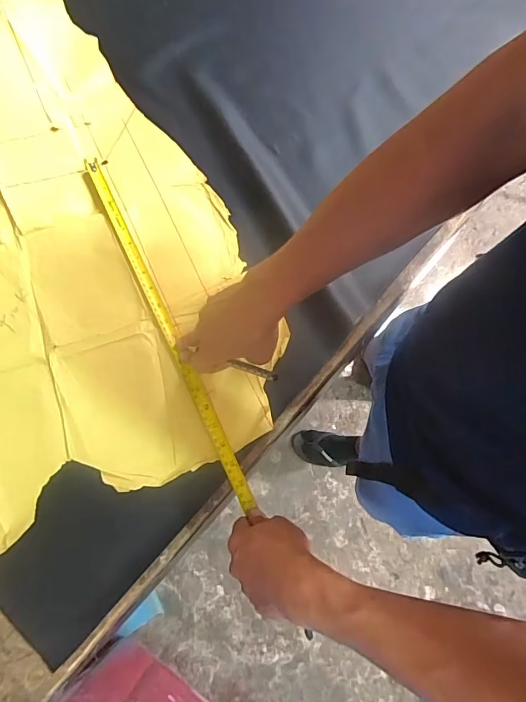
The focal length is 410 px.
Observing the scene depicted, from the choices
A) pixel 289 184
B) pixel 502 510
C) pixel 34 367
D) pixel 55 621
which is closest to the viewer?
pixel 502 510

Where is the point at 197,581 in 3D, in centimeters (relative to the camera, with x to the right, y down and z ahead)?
(-19.9, 70.4, 126.6)

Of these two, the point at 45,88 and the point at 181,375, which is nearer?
the point at 181,375

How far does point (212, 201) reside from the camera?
1.971 ft

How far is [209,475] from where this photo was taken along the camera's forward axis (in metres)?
0.490

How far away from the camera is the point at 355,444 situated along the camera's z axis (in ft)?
4.328

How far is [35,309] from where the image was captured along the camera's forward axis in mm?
548

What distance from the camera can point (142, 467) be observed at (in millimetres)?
492

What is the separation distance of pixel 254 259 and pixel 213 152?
0.612 feet

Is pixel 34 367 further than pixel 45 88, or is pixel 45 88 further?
pixel 45 88

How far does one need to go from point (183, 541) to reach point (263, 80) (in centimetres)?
70.7

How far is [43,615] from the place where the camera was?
0.444 metres

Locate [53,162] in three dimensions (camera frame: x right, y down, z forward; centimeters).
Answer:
(-31.3, -28.1, 61.9)

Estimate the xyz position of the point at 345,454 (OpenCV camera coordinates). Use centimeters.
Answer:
(26.1, 32.6, 131.3)

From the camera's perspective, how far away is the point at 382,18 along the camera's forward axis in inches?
29.15

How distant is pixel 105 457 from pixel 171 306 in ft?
0.683

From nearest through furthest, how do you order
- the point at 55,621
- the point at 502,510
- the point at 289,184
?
the point at 502,510, the point at 55,621, the point at 289,184

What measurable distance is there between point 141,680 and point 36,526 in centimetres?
82.6

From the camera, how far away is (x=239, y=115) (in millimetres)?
655

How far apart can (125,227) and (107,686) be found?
3.457 ft

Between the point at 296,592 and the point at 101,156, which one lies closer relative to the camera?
the point at 296,592

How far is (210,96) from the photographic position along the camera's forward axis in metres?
0.664

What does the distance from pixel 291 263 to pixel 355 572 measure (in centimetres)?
118.8
